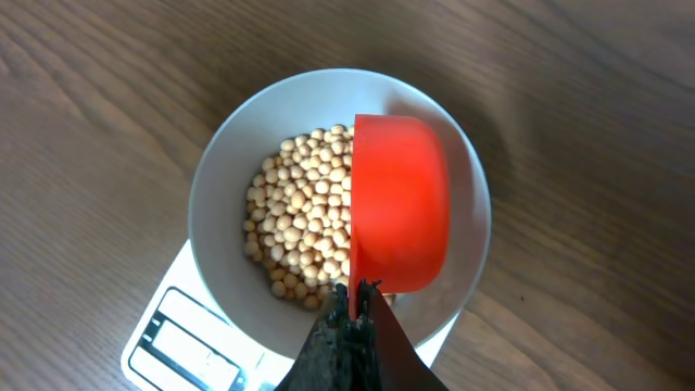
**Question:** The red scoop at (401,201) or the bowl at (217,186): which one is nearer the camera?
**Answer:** red scoop

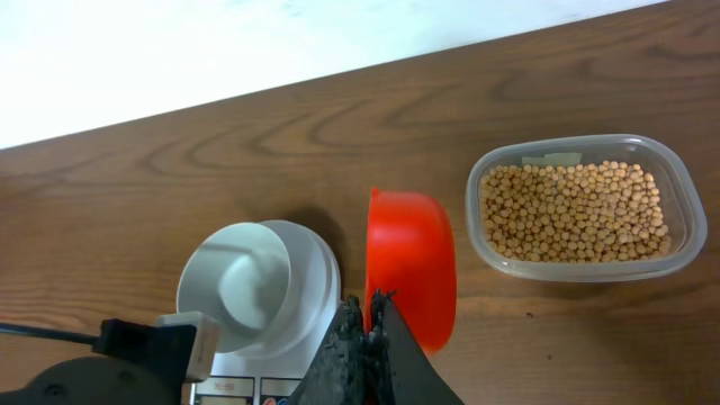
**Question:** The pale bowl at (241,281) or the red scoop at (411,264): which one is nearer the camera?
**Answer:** red scoop

